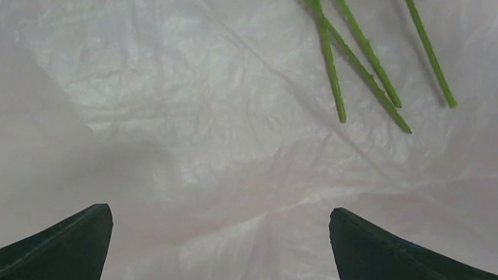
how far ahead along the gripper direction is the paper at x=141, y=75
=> 16.5 centimeters.
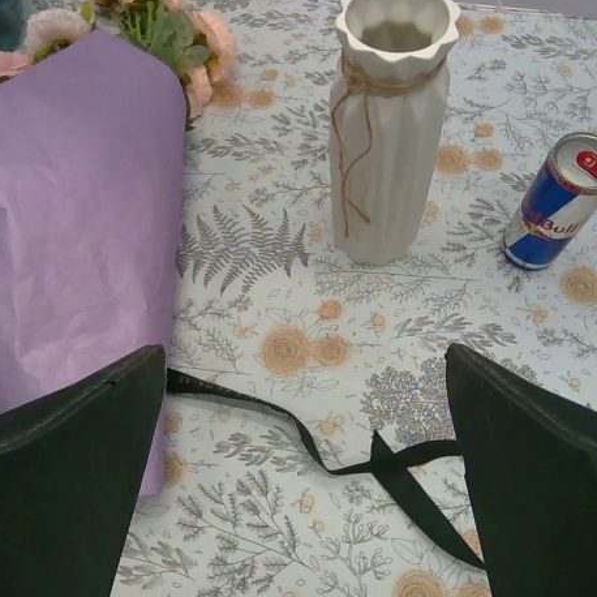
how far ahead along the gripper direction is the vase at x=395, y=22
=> 25.0 centimeters.
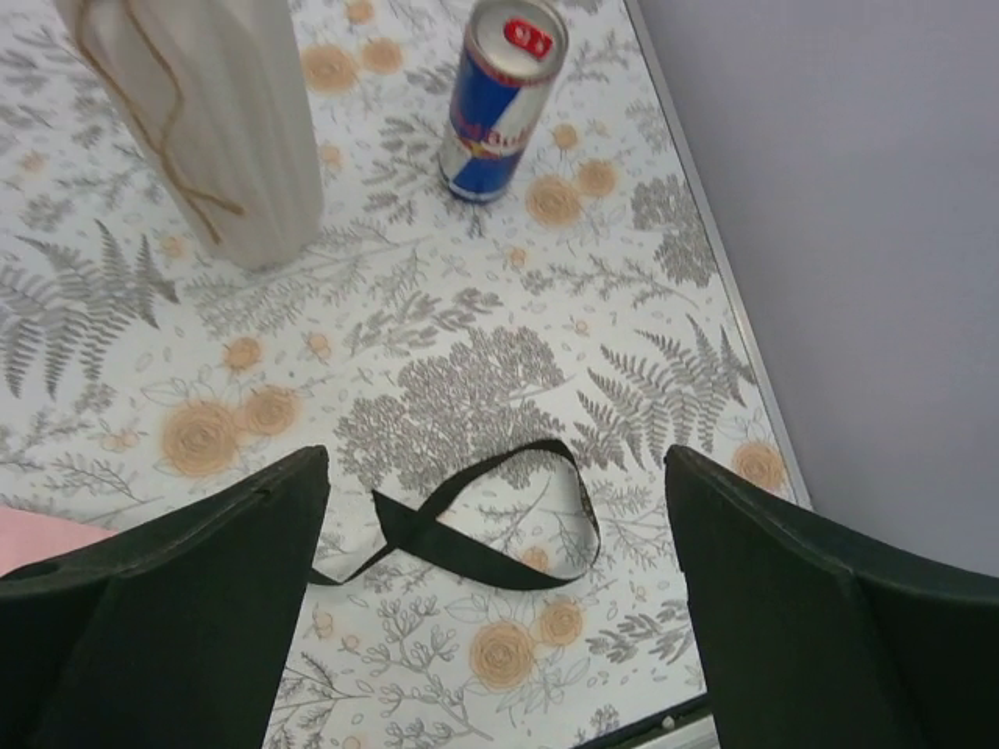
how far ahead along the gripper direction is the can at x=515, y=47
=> 23.8 centimeters.
